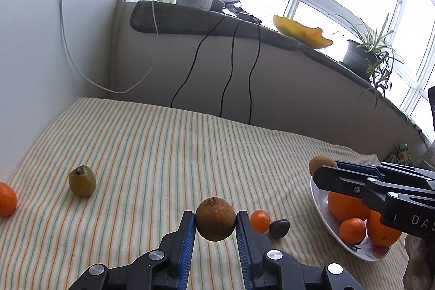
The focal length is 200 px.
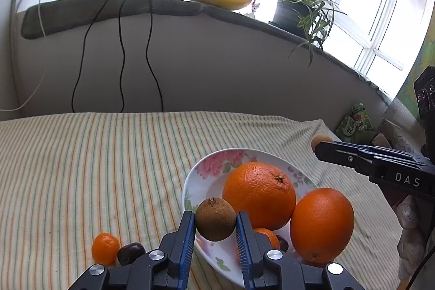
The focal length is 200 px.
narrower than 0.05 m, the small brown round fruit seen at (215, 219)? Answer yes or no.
yes

